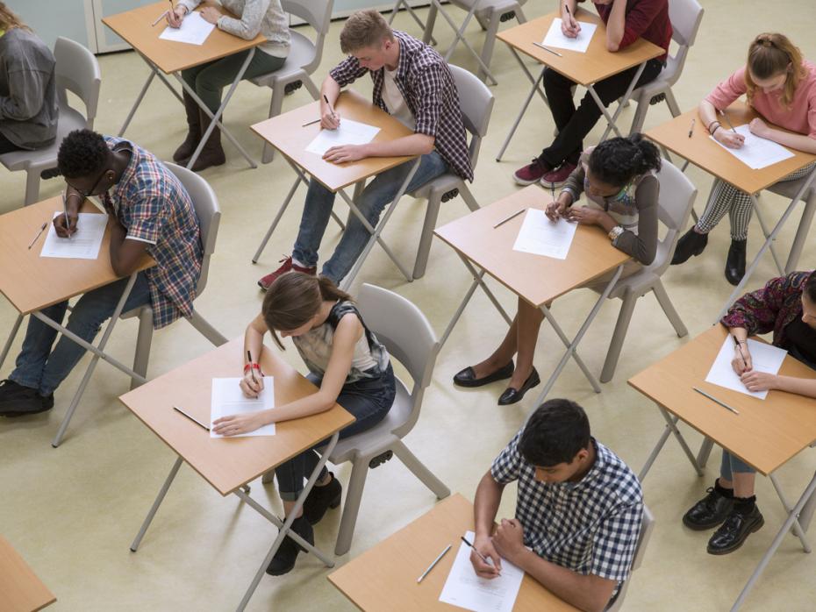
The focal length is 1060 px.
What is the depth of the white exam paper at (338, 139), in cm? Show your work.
Edge pixels: (305, 149), (379, 129)
Physical size across the view ~ 33.3 cm
Size in pixels = sqrt((379 - 305)**2 + (149 - 129)**2) = 77 px
Distance from the camera = focal length * physical size / size in pixels = 1060 * 33.3 / 77 = 458.4 cm
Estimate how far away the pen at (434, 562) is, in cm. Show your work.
Edge pixels: (451, 544), (417, 582)
Physical size across the view ~ 13.8 cm
Size in pixels = sqrt((451 - 417)**2 + (582 - 544)**2) = 51 px
Distance from the camera = focal length * physical size / size in pixels = 1060 * 13.8 / 51 = 286.8 cm
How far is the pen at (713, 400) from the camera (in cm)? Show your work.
Edge pixels: (693, 387), (738, 413)
Physical size across the view ~ 17.0 cm
Size in pixels = sqrt((738 - 693)**2 + (413 - 387)**2) = 52 px
Distance from the camera = focal length * physical size / size in pixels = 1060 * 17.0 / 52 = 346.5 cm
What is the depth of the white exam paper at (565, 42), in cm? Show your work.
Edge pixels: (547, 31), (592, 38)
Physical size across the view ~ 22.7 cm
Size in pixels = sqrt((592 - 547)**2 + (38 - 31)**2) = 46 px
Distance from the camera = focal length * physical size / size in pixels = 1060 * 22.7 / 46 = 523.1 cm
